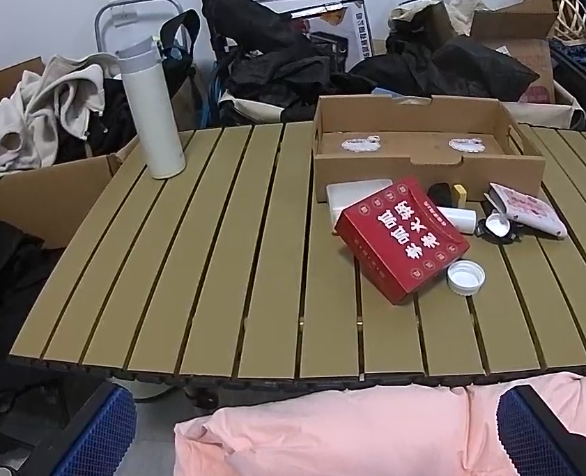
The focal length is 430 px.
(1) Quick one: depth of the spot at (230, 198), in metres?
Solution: Estimated at 0.594 meters.
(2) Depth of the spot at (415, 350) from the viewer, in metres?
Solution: It's 0.370 meters away.
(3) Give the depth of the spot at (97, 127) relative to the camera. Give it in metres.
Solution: 0.771 meters or so.
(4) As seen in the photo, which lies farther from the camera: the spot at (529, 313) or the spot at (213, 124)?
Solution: I'd go with the spot at (213, 124).
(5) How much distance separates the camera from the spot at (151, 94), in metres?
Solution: It's 0.576 meters away.
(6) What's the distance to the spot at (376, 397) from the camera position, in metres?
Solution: 0.332 meters, roughly.
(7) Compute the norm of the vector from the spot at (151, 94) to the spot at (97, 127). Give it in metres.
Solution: 0.268 meters or so.
